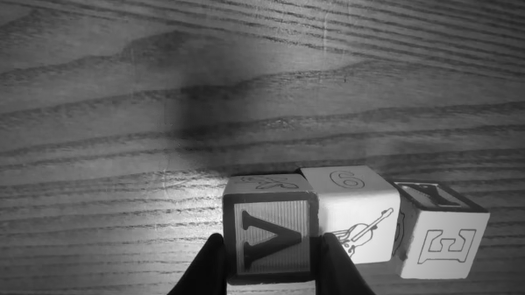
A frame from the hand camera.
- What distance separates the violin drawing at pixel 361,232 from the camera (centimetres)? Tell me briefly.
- Its depth is about 10 cm.
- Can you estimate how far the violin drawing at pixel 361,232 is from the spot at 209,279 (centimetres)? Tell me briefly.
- I get 6 cm.
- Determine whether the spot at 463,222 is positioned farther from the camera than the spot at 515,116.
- Nope.
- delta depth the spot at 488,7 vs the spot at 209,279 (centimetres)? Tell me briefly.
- Roughly 4 cm.
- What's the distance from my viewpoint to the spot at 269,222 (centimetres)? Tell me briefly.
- Looks like 9 cm.
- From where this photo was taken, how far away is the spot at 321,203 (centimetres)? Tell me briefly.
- Close to 10 cm.
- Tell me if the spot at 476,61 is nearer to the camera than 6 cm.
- Nope.
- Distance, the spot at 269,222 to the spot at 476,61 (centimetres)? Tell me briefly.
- That's roughly 11 cm.
